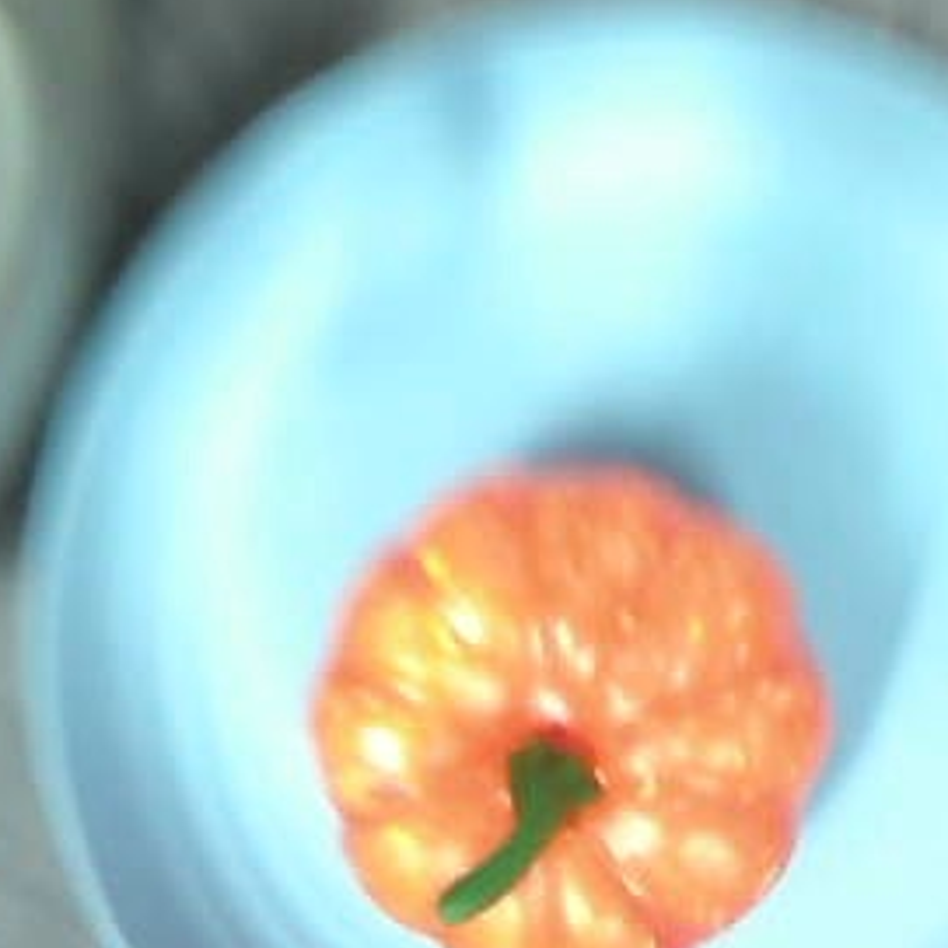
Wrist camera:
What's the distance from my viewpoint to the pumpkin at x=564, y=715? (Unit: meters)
0.223 meters

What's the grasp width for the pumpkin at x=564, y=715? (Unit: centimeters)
7.3 centimeters

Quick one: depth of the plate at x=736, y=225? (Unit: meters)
0.283 meters

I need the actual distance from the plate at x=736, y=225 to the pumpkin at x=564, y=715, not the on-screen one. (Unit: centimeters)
10.1 centimeters

